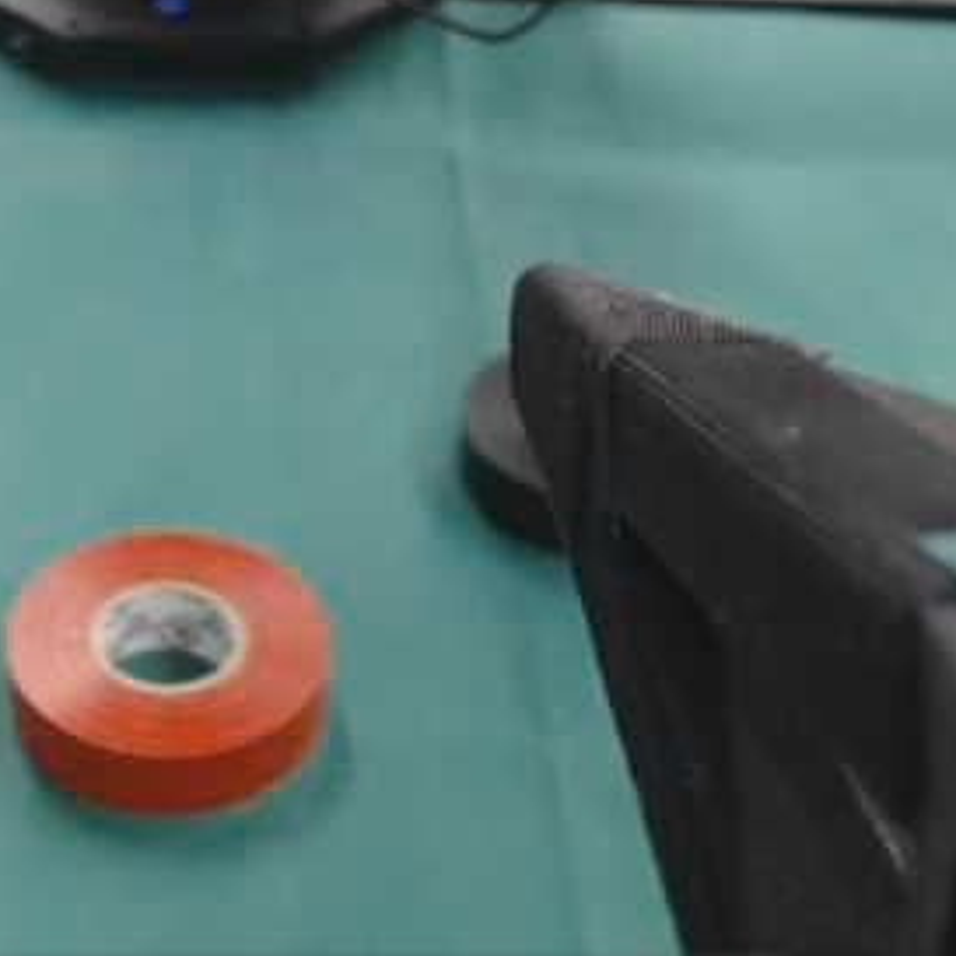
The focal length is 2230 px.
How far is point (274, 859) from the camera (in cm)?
48.6
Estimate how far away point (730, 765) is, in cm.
12.9
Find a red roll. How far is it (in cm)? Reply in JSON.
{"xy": [169, 653], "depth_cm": 53.6}
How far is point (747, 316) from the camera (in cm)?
67.1
